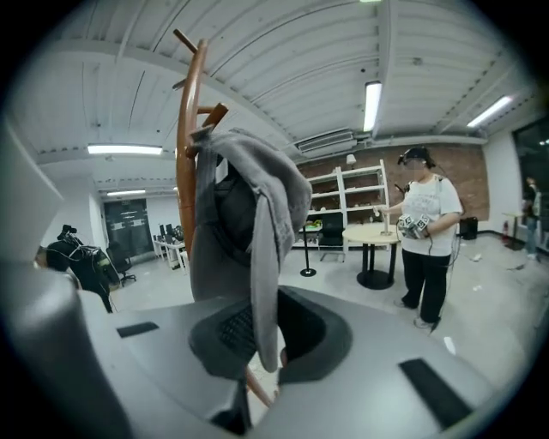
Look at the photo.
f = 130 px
Find the distance between the round table at (377,237) and the spot at (282,147). Give it in feet. Leave out the unit. -> 9.3
From the camera, how far is the round table at (377,237)? Give it in feet. Leave out the unit. -> 4.2
Which one is more in the foreground, the spot at (334,162) or the spot at (367,219)? -> spot at (367,219)
Let me know the depth of the spot at (359,161). Give it in feet. Leave out the unit. -> 8.8
Is it the case that the spot at (368,129) lies farther from the camera than the spot at (156,201)? Write 1 for yes and 0 for no. -> 0
Checking: how far is the spot at (282,147) from my camera right now? Give it in feet. Leave out the unit. -> 9.8
